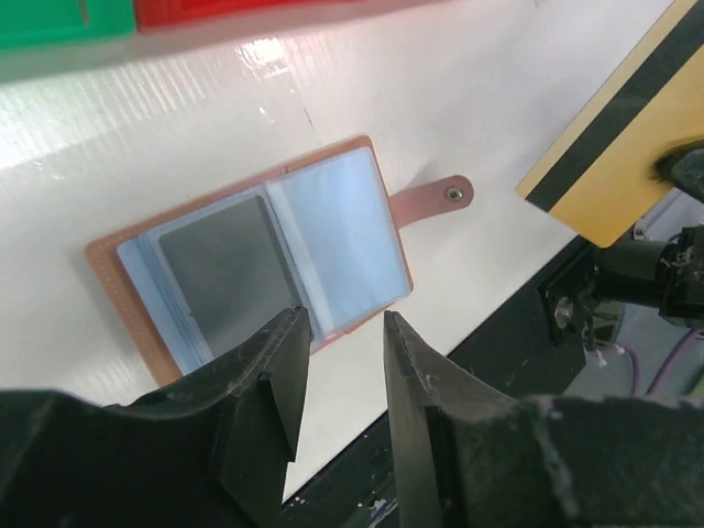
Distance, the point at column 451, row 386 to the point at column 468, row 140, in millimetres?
The distance of the point at column 451, row 386 from the point at column 468, row 140 is about 258 mm.
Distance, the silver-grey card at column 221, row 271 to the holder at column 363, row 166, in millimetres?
The distance of the silver-grey card at column 221, row 271 from the holder at column 363, row 166 is about 99 mm.
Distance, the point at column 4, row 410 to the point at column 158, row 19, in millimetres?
The distance of the point at column 4, row 410 from the point at column 158, row 19 is about 160 mm.
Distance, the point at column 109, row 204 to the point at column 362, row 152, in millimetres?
The distance of the point at column 109, row 204 from the point at column 362, row 152 is about 132 mm.
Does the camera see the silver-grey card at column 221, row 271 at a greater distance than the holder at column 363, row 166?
Nope
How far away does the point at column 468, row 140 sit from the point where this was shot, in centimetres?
The camera is separated from the point at column 468, row 140 by 30.3 cm.
